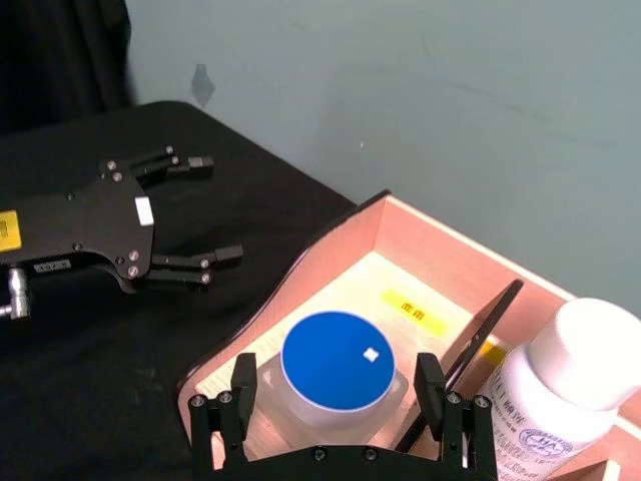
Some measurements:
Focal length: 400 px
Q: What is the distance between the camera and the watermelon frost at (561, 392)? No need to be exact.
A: 15 centimetres
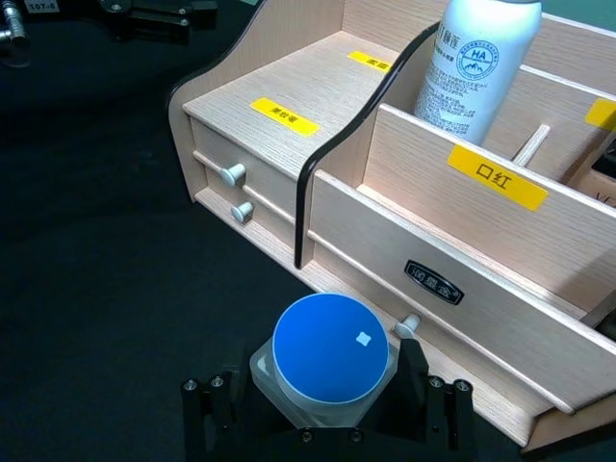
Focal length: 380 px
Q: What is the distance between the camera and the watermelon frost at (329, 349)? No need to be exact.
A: 17 centimetres
